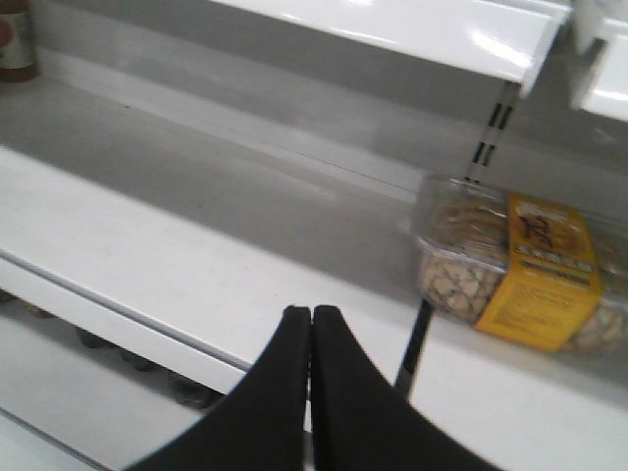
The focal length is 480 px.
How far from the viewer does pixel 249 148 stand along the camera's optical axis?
2.351ft

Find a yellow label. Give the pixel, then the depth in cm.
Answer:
(510, 265), 40.4 cm

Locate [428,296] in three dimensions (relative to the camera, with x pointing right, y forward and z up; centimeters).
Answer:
(11.0, 47.3, -7.4)

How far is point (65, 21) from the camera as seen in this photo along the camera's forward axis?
757mm

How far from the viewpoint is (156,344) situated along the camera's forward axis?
412mm

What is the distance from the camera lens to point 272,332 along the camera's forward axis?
0.43 metres

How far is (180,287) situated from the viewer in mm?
456

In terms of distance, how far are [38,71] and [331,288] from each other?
2.210ft

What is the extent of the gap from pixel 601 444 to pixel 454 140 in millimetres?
350

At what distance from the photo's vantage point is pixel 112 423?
67.8cm

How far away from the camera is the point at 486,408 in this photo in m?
0.39

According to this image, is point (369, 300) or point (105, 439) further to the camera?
point (105, 439)

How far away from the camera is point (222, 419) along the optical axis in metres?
0.07

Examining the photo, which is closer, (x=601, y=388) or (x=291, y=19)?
(x=291, y=19)

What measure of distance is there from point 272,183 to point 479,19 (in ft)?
1.50

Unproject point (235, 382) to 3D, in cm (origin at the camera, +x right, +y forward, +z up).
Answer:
(-6.5, 39.6, -13.1)

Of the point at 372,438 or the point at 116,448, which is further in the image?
the point at 116,448

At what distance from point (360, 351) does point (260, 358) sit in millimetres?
19
